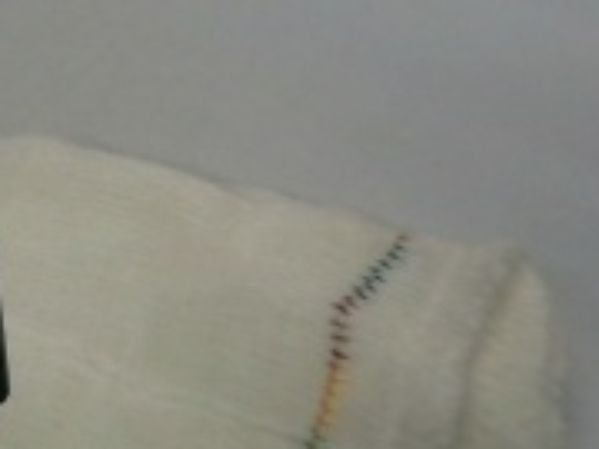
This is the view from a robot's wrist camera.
<question>quick check: the spot at pixel (324, 300) or the spot at pixel (58, 101) closer to cam?</question>
<answer>The spot at pixel (324, 300)</answer>
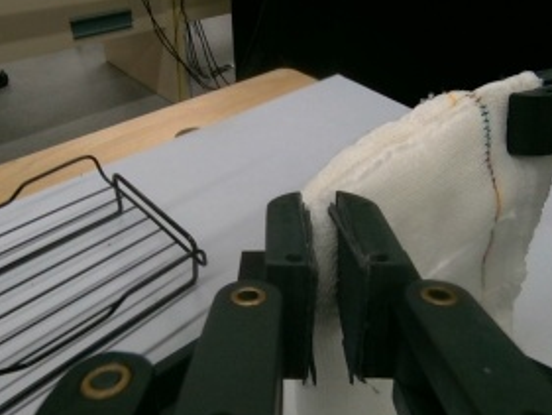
<question>quick check: the spot at pixel (69, 203) or the spot at pixel (85, 79) closer to cam?</question>
<answer>The spot at pixel (69, 203)</answer>
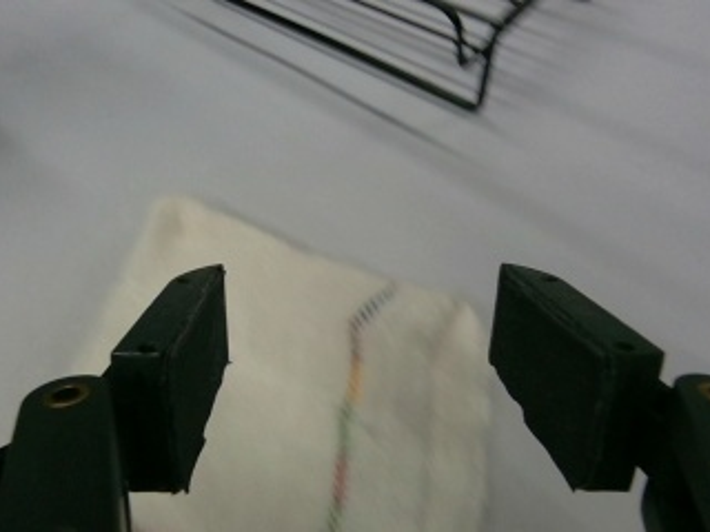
<question>quick check: the spot at pixel (424, 105) or the spot at pixel (582, 389) closer to cam?</question>
<answer>The spot at pixel (582, 389)</answer>
